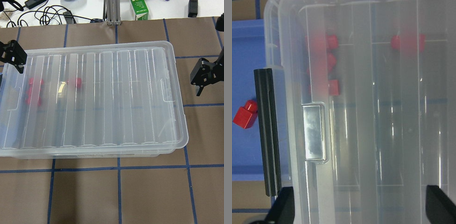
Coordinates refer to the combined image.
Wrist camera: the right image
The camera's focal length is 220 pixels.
The red block at (245, 114) is positioned to the gripper's left.
The forward offset of the red block at (245, 114) from the gripper's fingertips along the approach axis is 29.1 cm.
